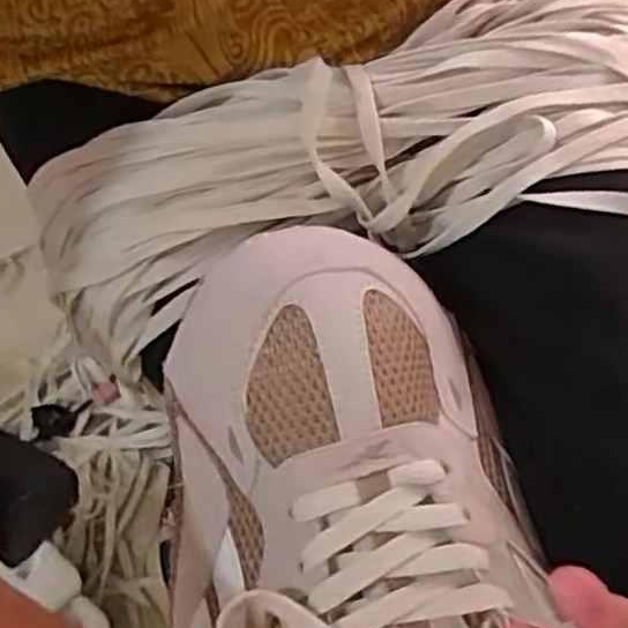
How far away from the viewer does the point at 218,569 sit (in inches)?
11.59

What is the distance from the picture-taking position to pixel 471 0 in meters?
0.324

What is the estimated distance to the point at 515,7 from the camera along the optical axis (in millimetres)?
320

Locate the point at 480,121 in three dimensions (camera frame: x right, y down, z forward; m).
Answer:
(0.068, -0.079, 0.313)

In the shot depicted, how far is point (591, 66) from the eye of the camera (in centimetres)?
30.6

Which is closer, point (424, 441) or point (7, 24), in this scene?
point (424, 441)

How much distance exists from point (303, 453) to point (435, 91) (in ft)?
0.497

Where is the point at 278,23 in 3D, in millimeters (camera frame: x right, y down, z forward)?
(-15, -124, 331)

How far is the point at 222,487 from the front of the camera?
29.8cm

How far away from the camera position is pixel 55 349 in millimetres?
713

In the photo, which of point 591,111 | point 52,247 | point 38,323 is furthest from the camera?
point 38,323

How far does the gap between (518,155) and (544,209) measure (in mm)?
25

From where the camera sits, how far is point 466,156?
1.064ft

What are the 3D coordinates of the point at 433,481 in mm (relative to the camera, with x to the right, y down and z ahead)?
(41, 57, 274)

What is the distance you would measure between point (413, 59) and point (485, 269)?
9.3 cm

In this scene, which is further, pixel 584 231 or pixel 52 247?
pixel 52 247

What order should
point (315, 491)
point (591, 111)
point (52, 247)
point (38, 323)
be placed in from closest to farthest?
point (315, 491) → point (591, 111) → point (52, 247) → point (38, 323)

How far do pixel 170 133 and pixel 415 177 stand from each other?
100 millimetres

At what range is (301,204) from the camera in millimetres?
327

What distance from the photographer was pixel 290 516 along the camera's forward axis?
274mm

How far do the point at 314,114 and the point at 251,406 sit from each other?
0.368 ft

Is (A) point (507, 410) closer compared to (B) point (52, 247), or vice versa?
(A) point (507, 410)

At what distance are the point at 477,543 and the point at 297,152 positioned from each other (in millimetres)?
157
